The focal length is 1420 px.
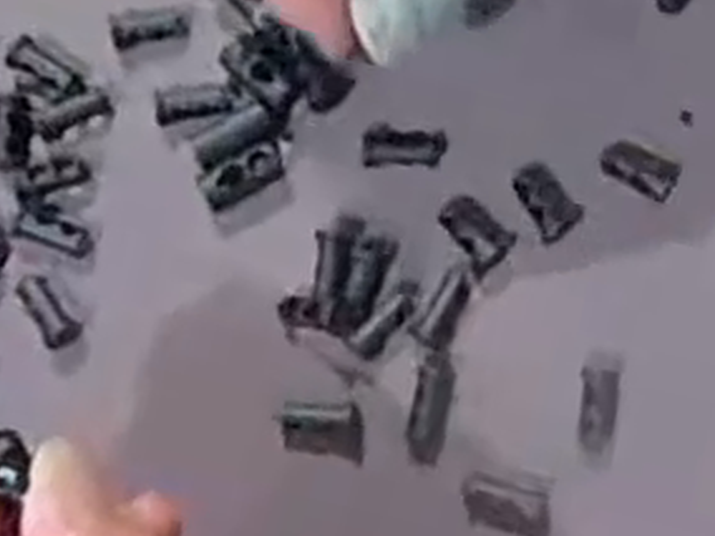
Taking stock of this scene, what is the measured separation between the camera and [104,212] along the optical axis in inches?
12.51

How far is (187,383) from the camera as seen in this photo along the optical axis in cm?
30.8

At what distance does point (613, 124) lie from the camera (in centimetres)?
31.0

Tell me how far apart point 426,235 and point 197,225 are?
5.1 centimetres

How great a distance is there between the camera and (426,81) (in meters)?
0.32

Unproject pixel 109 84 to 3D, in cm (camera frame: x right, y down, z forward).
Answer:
(-5.5, -4.1, 32.3)

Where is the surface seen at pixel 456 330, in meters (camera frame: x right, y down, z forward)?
(0.021, 0.013, 0.302)

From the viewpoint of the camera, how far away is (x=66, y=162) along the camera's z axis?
1.043 feet

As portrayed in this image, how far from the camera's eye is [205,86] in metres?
0.32

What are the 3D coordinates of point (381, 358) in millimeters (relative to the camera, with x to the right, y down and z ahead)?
(5, 19, 302)

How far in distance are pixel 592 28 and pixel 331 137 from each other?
6.4cm

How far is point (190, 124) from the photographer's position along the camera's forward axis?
12.44 inches

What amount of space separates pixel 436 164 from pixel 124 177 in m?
0.07

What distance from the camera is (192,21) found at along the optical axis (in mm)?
326

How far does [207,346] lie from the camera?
1.014 feet

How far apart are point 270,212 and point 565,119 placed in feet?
0.22

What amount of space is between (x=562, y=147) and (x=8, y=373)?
0.13m
